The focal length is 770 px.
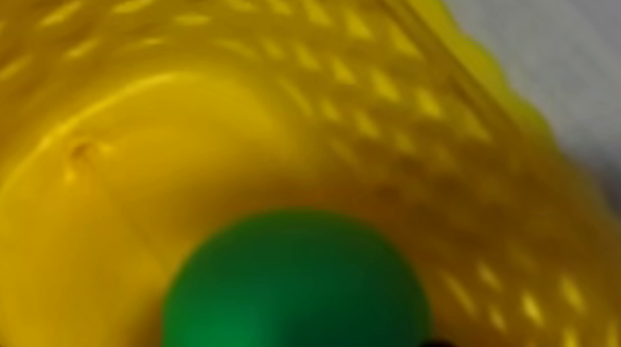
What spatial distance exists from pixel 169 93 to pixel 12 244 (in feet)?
0.253

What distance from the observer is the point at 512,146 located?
0.165 metres

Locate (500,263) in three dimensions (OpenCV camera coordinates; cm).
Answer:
(5.1, 2.4, 20.1)

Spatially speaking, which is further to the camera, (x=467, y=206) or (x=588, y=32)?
(x=588, y=32)

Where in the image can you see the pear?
(292, 338)

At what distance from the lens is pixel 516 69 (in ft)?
0.873

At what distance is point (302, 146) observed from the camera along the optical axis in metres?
0.259

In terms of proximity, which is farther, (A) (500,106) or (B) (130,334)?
(B) (130,334)

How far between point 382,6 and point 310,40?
45 mm

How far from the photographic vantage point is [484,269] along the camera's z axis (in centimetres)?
21.0

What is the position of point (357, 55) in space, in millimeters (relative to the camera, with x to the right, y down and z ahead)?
(13, -32, 208)

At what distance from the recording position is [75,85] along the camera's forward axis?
0.839 feet

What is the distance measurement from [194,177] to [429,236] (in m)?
0.083

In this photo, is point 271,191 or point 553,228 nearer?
point 553,228

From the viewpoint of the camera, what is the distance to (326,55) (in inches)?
8.75

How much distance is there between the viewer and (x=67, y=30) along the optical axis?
232 mm

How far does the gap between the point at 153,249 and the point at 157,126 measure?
0.044m

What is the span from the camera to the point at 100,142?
0.261m
